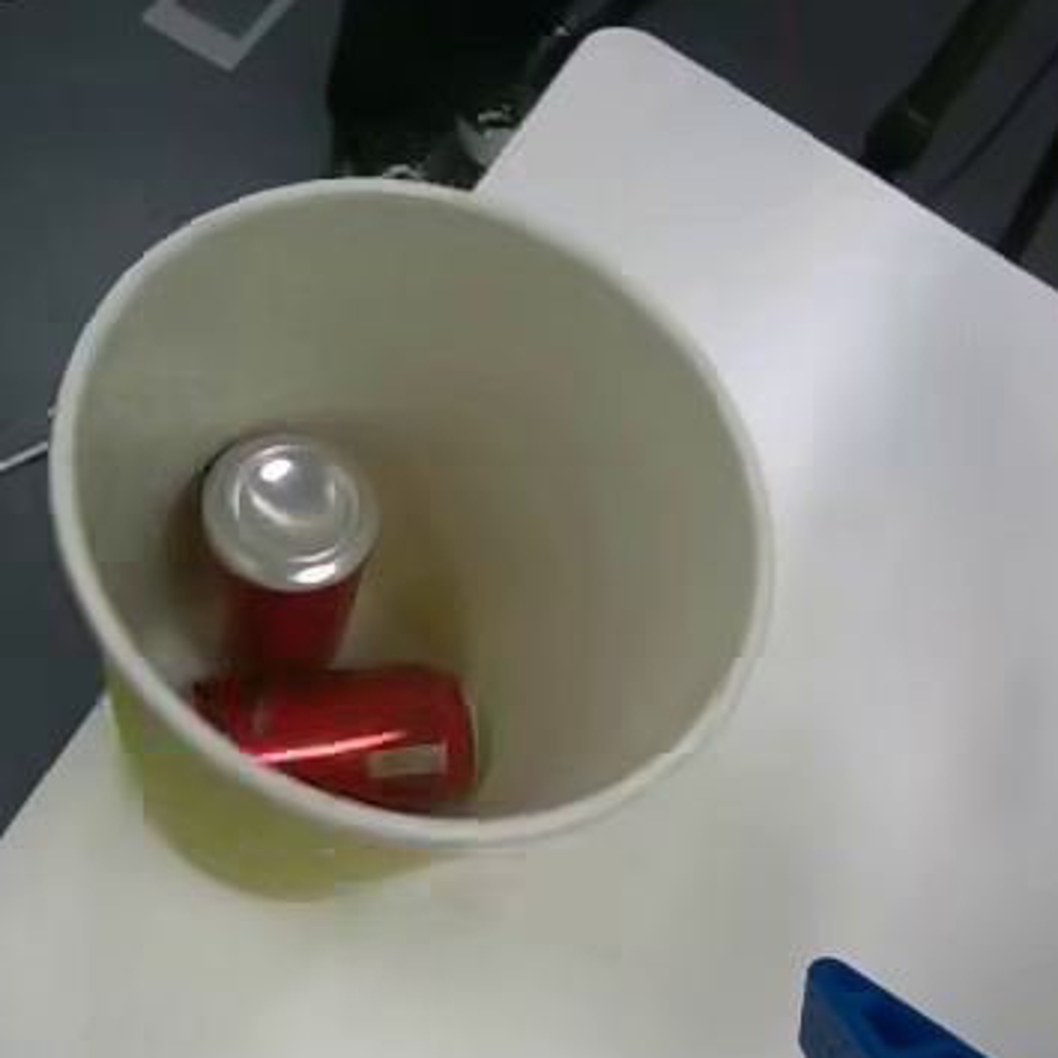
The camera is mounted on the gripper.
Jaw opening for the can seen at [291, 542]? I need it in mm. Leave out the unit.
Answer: 57
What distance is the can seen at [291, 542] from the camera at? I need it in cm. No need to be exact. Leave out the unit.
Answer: 41
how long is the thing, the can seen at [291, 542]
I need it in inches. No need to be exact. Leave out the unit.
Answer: 4
